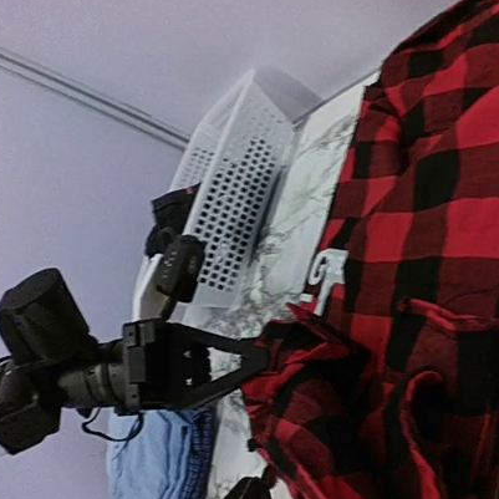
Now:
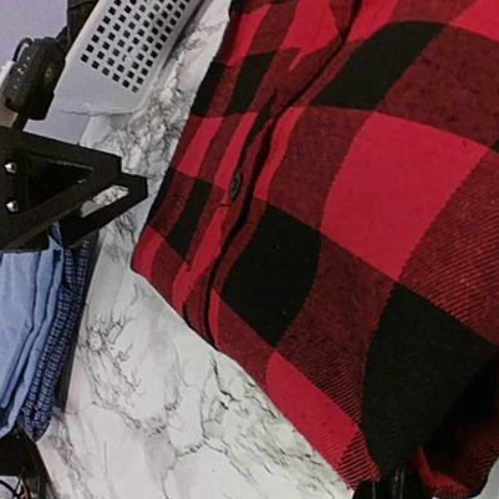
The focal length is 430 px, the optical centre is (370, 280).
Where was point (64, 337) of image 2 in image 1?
[196, 492]
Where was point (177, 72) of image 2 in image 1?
[261, 274]
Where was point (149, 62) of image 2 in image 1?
[237, 266]
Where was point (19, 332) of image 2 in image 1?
[156, 488]
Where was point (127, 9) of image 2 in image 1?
[210, 226]
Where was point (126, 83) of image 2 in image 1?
[221, 286]
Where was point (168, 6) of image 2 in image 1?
[242, 216]
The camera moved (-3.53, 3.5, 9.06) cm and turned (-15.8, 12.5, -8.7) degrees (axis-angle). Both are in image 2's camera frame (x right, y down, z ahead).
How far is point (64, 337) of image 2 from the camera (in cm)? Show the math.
Match in image 1: (196, 492)
Lens distortion: too large to triangulate
Depth ≈ 34.0 cm
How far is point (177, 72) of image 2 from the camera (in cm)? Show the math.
Match in image 1: (261, 274)
Lens distortion: too large to triangulate
Depth ≈ 35.8 cm
